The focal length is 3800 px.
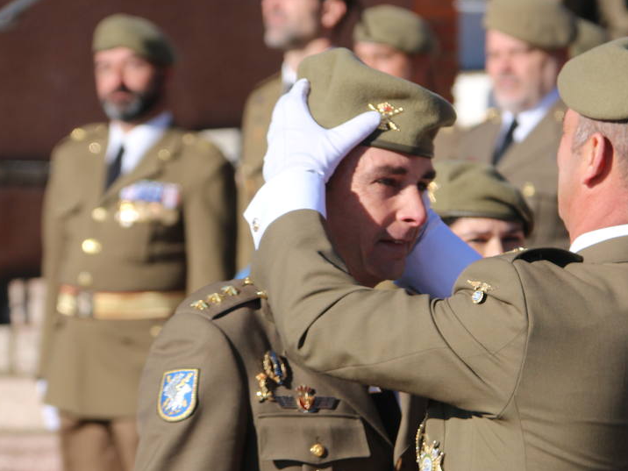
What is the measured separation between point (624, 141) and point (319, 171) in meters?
0.63

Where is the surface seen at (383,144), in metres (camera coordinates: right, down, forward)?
(0.11, -0.15, 6.14)

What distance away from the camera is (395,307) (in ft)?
17.8

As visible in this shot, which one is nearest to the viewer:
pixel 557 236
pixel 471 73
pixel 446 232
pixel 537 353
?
pixel 537 353

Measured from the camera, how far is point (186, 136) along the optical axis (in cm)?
1367

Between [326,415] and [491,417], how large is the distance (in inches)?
29.3

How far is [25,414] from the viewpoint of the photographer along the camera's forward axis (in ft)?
55.4

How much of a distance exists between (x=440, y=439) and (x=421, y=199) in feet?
2.26

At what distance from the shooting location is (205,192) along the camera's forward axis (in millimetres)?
13262

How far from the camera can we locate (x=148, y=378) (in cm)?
610

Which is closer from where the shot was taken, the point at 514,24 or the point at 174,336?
the point at 174,336

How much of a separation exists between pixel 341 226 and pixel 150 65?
7686 millimetres

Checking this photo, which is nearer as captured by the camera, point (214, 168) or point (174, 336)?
point (174, 336)

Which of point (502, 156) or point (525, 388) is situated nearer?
point (525, 388)

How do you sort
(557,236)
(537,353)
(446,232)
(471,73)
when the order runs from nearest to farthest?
1. (537,353)
2. (446,232)
3. (557,236)
4. (471,73)

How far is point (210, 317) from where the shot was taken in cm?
603

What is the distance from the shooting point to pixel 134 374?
512 inches

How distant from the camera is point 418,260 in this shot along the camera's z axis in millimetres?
6423

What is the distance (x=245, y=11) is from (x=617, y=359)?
1680 centimetres

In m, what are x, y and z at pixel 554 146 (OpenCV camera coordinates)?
(0.78, -0.29, 12.31)

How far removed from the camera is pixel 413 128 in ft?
20.3

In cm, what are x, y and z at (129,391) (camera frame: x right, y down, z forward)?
(-63, 53, 1294)

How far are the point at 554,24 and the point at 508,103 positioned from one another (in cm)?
34
